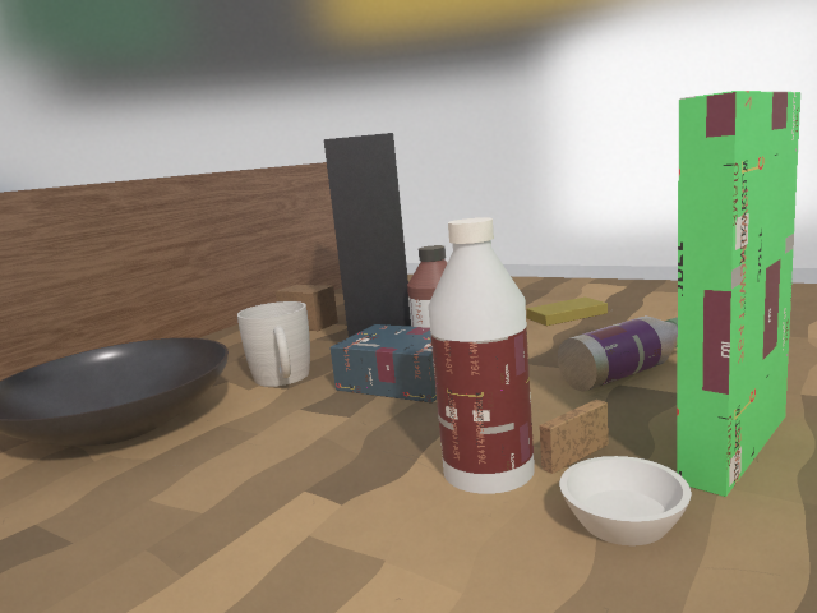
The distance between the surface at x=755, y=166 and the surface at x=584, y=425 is 20.6 centimetres.
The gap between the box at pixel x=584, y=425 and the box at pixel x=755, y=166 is 6.2 centimetres.
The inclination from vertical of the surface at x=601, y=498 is 88 deg.
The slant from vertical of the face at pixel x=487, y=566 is 90 deg.
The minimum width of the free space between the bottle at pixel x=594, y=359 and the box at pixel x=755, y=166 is 9.6 centimetres.
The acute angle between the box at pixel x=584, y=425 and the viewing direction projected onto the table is 56 deg.
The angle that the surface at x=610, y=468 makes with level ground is 68 deg.
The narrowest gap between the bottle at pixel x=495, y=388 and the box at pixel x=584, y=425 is 0.5 centimetres.
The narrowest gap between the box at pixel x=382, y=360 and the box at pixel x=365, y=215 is 1.6 centimetres.
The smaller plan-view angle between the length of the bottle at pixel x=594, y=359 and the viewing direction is 62 deg.
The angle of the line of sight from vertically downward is 77 deg.
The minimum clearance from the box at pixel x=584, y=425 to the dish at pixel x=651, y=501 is 3.1 centimetres.
